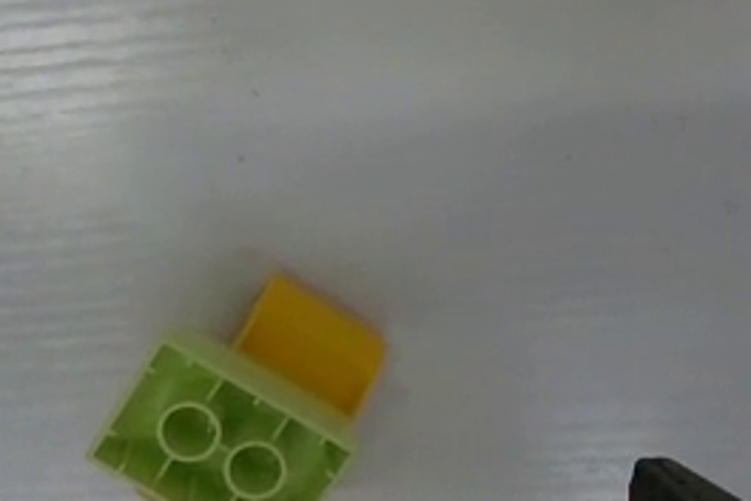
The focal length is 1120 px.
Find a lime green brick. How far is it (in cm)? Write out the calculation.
Position in the image: (211, 434)
Opposite edges: (135, 390), (319, 498)
Apparent size = sqrt((319 - 135)^2 + (498 - 390)^2) = 213 px
Actual size ≈ 4.5 cm
Depth = focal length * actual size / apparent size = 1120 * 4.5 / 213 = 23.7 cm
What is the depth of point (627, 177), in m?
0.261
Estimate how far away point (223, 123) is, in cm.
25.3
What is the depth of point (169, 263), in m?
0.260
